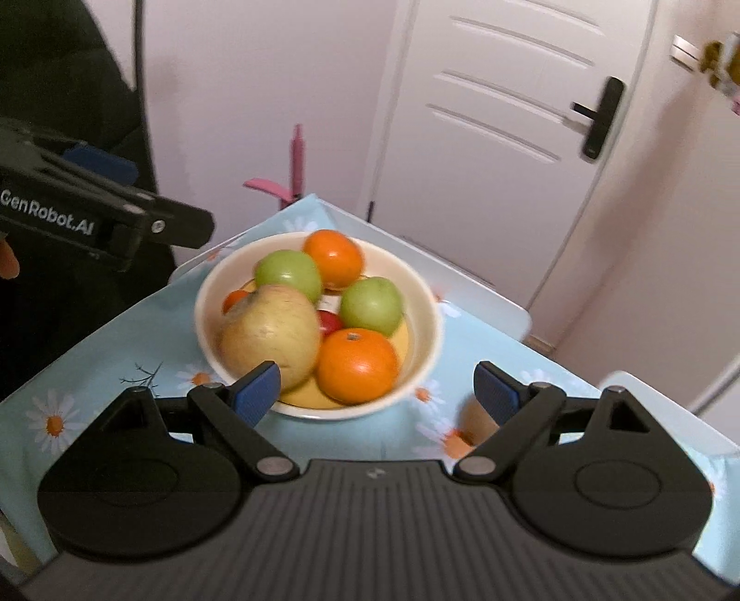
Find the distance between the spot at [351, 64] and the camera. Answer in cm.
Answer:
Around 93.8 centimeters
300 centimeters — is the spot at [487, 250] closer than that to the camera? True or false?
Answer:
True
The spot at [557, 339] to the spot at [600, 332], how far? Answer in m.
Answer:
Around 0.420 meters
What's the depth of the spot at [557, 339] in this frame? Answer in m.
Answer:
Around 1.241 meters
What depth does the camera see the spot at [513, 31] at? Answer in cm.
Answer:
Around 79.3 centimeters
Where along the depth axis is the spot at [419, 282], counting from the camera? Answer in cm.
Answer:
Around 31.3 centimeters
